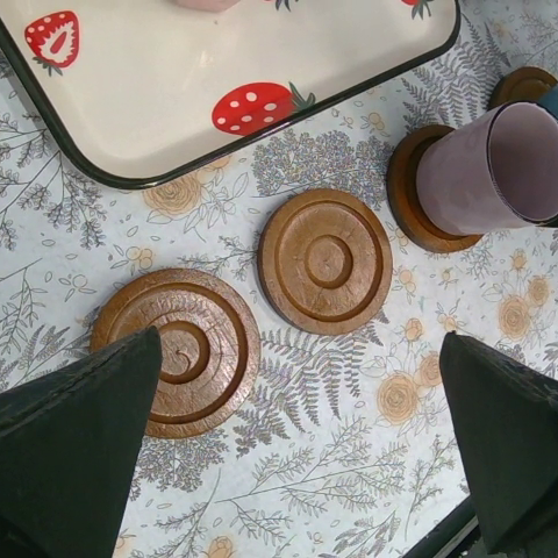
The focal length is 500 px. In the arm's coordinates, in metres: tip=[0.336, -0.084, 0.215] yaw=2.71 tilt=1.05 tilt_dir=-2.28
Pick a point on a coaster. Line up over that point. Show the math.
Coaster: pixel (180, 301)
Going straight down, the gripper lands at: (177, 343)
Gap right in the picture: about 0.000 m
Gap up in the picture: about 0.026 m
Picture right, in the arm's axes = (cos(yaw), sin(yaw)) = (cos(2.71), sin(2.71)) = (-0.908, 0.418)
Picture up, in the arm's axes = (-sin(yaw), cos(yaw)) = (-0.418, -0.908)
Move = gap right * picture right + gap up * picture up = 0.000 * (-0.908, 0.418) + 0.026 * (-0.418, -0.908) = (-0.011, -0.024) m
Target = tip + move = (0.336, -0.084) + (-0.011, -0.024) = (0.325, -0.108) m
Distance to move = sqrt((-0.011)^2 + (-0.024)^2) = 0.026 m
Lined up already (within 0.02 m)? 0.026 >= 0.02, so no
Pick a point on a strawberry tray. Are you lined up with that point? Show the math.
Strawberry tray: pixel (163, 84)
Going straight down, the gripper lands at: (177, 343)
Gap right in the picture: about -0.016 m
Gap up in the picture: about 0.173 m
Picture right, in the arm's axes = (cos(yaw), sin(yaw)) = (cos(2.71), sin(2.71)) = (-0.908, 0.418)
Picture up, in the arm's axes = (-sin(yaw), cos(yaw)) = (-0.418, -0.908)
Move = gap right * picture right + gap up * picture up = -0.016 * (-0.908, 0.418) + 0.173 * (-0.418, -0.908) = (-0.058, -0.164) m
Target = tip + move = (0.336, -0.084) + (-0.058, -0.164) = (0.278, -0.248) m
Distance to move = sqrt((-0.058)^2 + (-0.164)^2) = 0.174 m
Lined up (within 0.02 m)? 0.174 >= 0.02, so no
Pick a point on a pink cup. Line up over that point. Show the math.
Pink cup: pixel (467, 171)
Going straight down, the gripper lands at: (177, 343)
Gap right in the picture: about 0.185 m
Gap up in the picture: about 0.120 m
Picture right, in the arm's axes = (cos(yaw), sin(yaw)) = (cos(2.71), sin(2.71)) = (-0.908, 0.418)
Picture up, in the arm's axes = (-sin(yaw), cos(yaw)) = (-0.418, -0.908)
Move = gap right * picture right + gap up * picture up = 0.185 * (-0.908, 0.418) + 0.120 * (-0.418, -0.908) = (-0.218, -0.032) m
Target = tip + move = (0.336, -0.084) + (-0.218, -0.032) = (0.118, -0.116) m
Distance to move = sqrt((-0.218)^2 + (-0.032)^2) = 0.220 m
Lined up already (within 0.02 m)? 0.220 >= 0.02, so no
